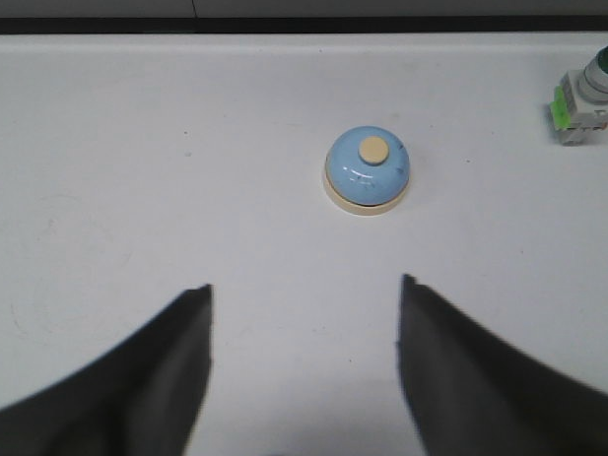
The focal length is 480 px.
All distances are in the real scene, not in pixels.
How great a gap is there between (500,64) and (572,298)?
197mm

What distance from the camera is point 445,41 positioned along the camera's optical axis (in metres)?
0.407

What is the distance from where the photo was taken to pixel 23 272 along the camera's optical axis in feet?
1.079

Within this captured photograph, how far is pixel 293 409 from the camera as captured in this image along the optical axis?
0.992 feet

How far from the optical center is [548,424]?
67 millimetres

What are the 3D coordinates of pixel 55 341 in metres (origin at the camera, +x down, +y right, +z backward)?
(0.072, -0.158, -0.313)

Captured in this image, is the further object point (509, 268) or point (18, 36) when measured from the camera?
point (18, 36)

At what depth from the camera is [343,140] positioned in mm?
333

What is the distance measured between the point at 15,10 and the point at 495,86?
395 millimetres

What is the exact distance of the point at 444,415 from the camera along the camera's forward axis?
0.303ft

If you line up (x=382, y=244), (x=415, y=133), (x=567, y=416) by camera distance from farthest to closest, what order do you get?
(x=415, y=133), (x=382, y=244), (x=567, y=416)

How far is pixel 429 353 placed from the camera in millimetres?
99

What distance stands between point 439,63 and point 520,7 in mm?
81

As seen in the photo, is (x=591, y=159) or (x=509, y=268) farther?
(x=591, y=159)

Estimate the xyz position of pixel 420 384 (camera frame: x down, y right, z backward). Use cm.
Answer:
(3.2, 2.4, -10.3)

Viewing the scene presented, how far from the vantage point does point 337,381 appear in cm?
30.9

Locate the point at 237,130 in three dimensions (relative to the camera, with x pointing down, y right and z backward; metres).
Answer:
(-0.076, -0.051, -0.372)

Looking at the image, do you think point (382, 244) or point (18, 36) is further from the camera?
point (18, 36)

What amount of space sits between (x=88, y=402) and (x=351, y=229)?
28.3cm

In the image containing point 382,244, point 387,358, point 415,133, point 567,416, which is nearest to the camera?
point 567,416

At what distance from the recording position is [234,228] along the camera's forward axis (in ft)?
1.127

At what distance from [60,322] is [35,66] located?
21.3 cm

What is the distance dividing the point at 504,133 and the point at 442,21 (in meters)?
0.115
